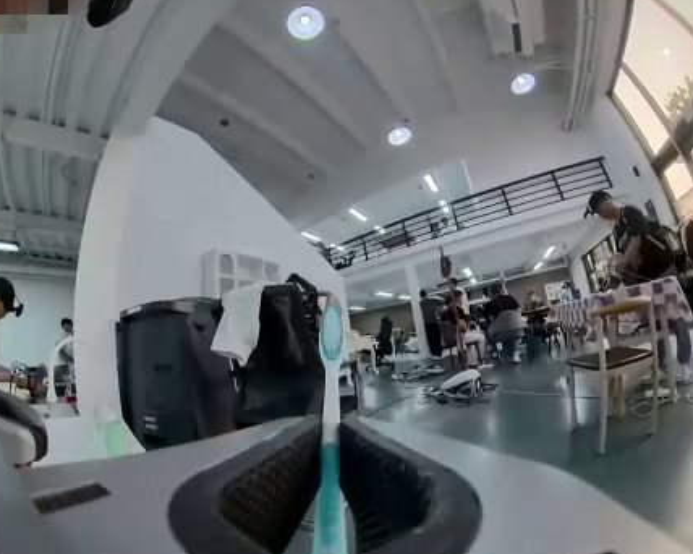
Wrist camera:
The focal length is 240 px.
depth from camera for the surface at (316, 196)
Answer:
The camera is 7.25 metres from the surface at (316, 196).
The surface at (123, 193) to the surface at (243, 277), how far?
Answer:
Straight line: 1.65 metres.
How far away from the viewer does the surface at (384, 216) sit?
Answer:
Somewhere near 7.38 metres.
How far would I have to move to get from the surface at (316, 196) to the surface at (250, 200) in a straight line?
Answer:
Estimated: 4.04 metres.
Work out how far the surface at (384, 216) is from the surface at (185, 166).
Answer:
~5.73 metres
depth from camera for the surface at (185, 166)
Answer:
Depth: 2.60 metres.
